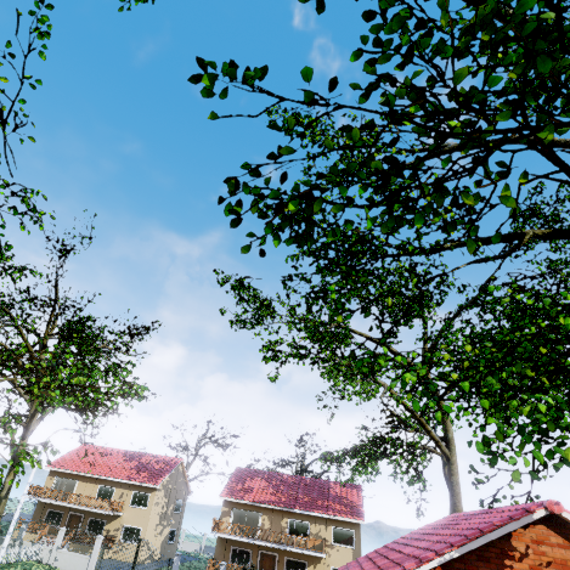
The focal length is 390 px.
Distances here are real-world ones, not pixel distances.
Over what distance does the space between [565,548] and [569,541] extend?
0.23 meters

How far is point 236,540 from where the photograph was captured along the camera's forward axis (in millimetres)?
35900

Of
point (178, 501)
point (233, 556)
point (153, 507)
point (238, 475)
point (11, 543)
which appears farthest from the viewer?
point (178, 501)

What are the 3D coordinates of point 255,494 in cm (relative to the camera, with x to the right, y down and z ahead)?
(-313, 2071, 3835)

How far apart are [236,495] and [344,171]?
135 feet

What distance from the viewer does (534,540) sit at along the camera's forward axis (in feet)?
37.8

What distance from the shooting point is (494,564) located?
1128cm

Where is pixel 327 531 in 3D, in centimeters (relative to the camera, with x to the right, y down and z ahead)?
(360, 2236, 3577)

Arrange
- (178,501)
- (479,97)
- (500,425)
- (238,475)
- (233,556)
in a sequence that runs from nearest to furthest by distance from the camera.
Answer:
(479,97)
(500,425)
(233,556)
(238,475)
(178,501)

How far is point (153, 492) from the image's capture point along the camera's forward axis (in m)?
38.6

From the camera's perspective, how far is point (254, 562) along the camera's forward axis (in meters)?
34.9

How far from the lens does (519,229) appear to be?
115ft

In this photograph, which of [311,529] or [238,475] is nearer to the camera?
[311,529]

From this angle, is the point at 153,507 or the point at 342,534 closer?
the point at 342,534

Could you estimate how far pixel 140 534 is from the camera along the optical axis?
36.7 meters

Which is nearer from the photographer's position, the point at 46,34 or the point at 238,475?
the point at 46,34

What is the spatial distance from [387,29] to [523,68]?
3.11 ft

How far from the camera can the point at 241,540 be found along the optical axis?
109 ft

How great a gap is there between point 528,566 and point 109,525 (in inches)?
1544

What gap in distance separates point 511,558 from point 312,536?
29.0 m

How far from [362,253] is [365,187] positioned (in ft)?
19.6

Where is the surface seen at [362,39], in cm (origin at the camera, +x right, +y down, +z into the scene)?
(51, -168, 273)

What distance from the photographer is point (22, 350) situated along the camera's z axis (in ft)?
25.0
